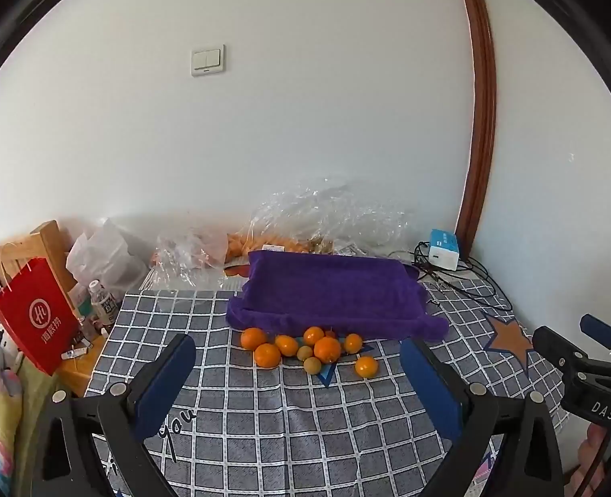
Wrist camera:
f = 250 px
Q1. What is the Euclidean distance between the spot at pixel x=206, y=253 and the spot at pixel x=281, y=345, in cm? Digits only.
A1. 28.3

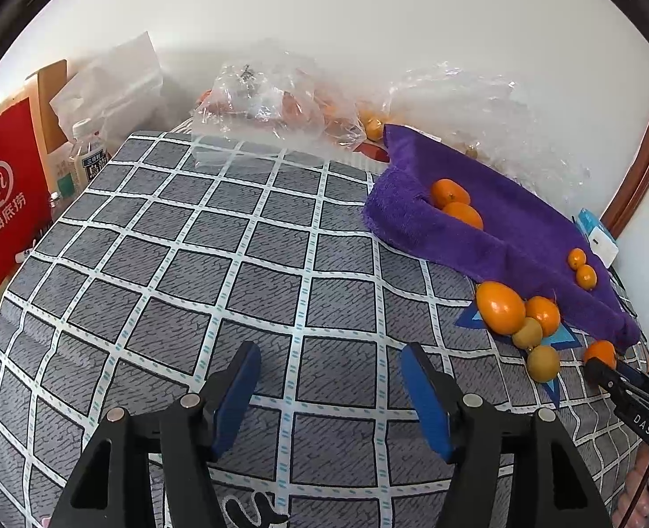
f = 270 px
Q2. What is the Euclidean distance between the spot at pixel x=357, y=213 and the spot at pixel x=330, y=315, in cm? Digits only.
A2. 9.4

